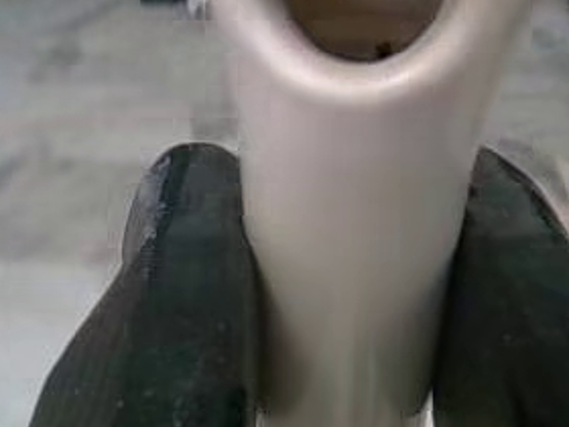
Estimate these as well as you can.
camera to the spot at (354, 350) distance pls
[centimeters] About 7.9 centimeters
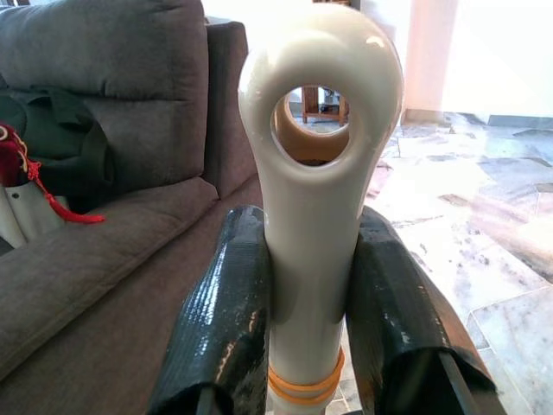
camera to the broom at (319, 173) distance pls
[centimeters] About 6.2 centimeters
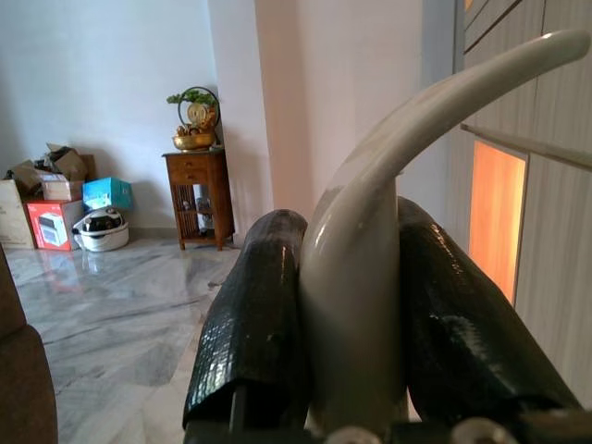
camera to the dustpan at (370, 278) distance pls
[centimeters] About 6.3 centimeters
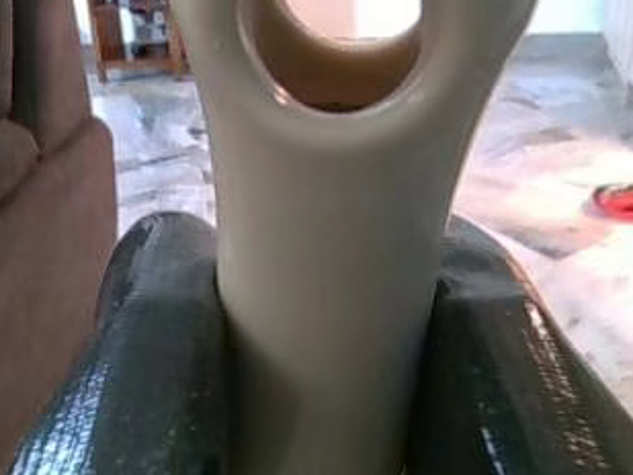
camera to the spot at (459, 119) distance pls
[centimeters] About 6.5 centimeters
